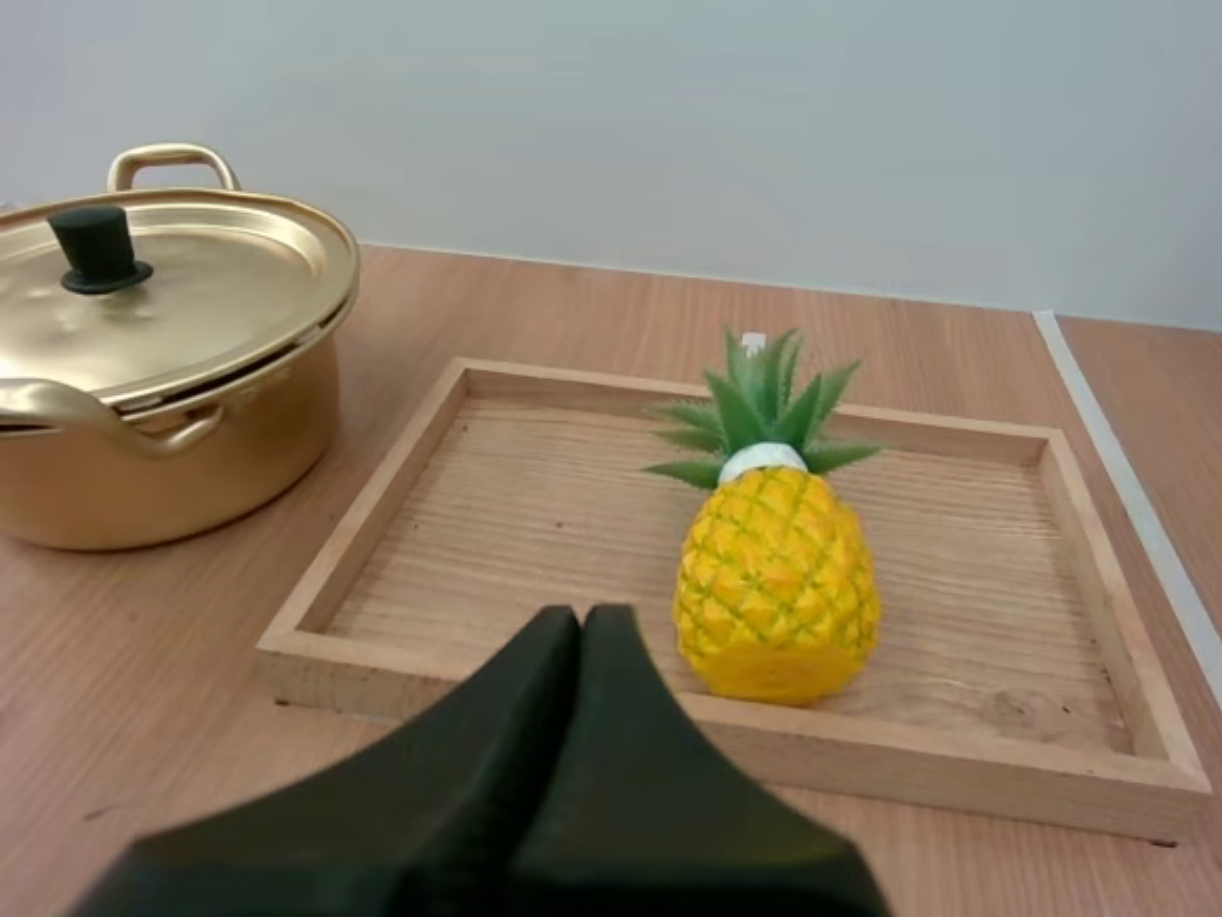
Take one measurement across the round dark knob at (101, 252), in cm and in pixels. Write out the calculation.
Real size ≈ 2.9 cm
Edges: (92, 207), (110, 291)
Size in the image = √((110 − 92)² + (291 − 207)²) = 86 px
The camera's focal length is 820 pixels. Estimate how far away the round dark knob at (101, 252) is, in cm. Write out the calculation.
Distance = focal length × real size ÷ size in the image = 820 × 2.9 ÷ 86 = 27.7 cm
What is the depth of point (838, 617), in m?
0.205
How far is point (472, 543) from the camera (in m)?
0.287
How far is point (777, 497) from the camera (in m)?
0.227
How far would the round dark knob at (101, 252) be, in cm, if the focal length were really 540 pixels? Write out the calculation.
Distance = focal length × real size ÷ size in the image = 540 × 2.9 ÷ 86 = 18.2 cm
